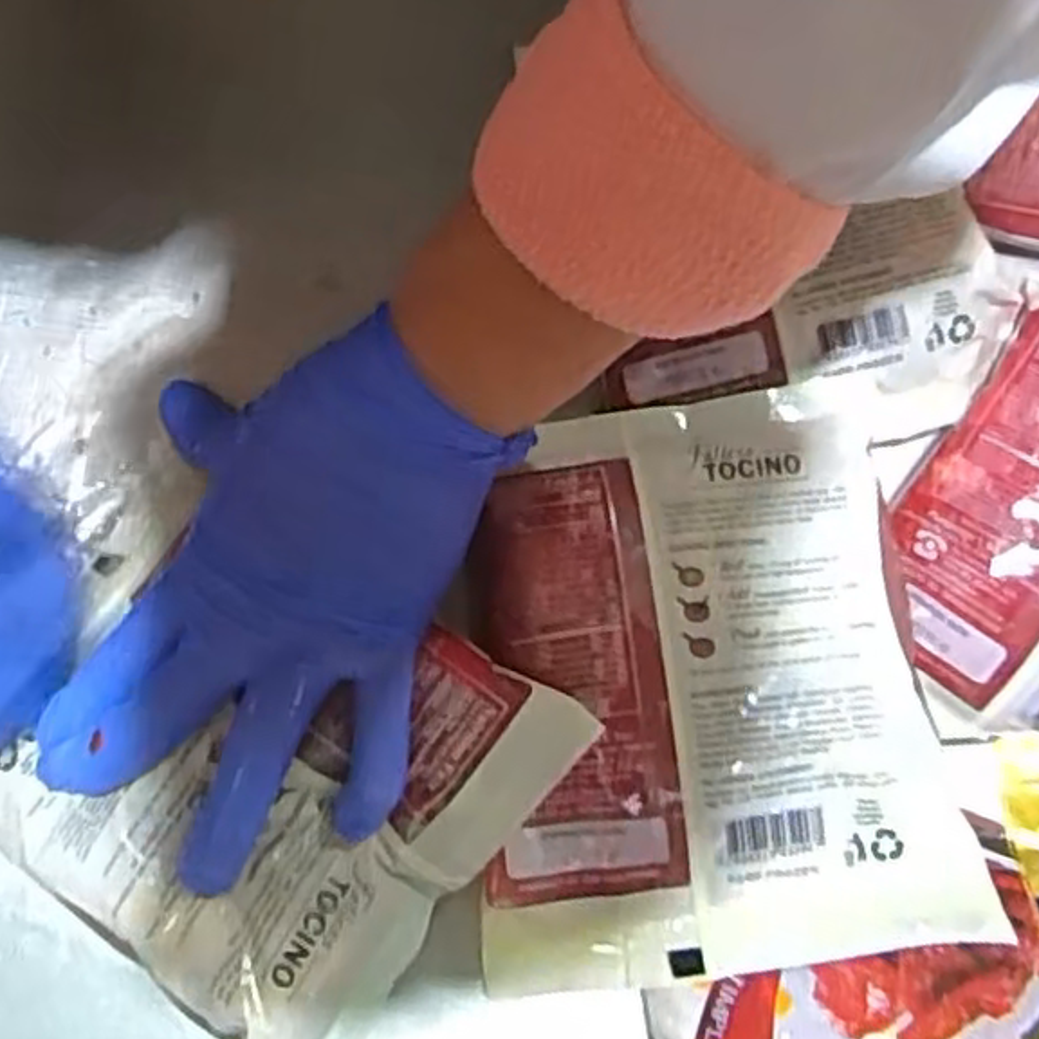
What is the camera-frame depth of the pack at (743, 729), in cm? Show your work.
Edge pixels: (754, 391), (751, 974)
Actual size parallel to the image plane ≈ 17.9 cm
Size in the image = √((754 − 751)² + (974 − 391)²) = 583 px
Focal length ≈ 1090 px
Depth = focal length × actual size ÷ size in the image = 1090 × 17.9 ÷ 583 = 33.5 cm
